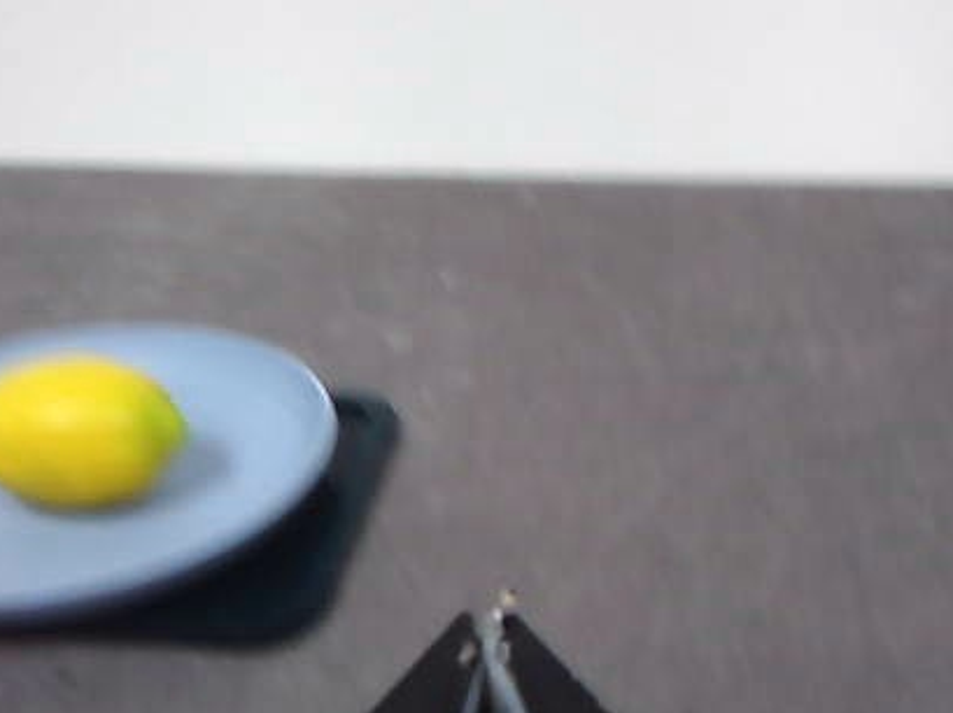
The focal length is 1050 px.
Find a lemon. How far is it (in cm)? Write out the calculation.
Position in the image: (75, 432)
Opposite edges: (75, 357), (75, 509)
Size in pixels = 509 - 357 = 152 px
Physical size ≈ 5.5 cm
Distance from the camera = focal length * physical size / size in pixels = 1050 * 5.5 / 152 = 38.0 cm
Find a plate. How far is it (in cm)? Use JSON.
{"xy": [245, 467], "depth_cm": 41.8}
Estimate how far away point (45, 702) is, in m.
0.33
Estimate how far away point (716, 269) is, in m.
0.61
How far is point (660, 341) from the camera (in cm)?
53.4
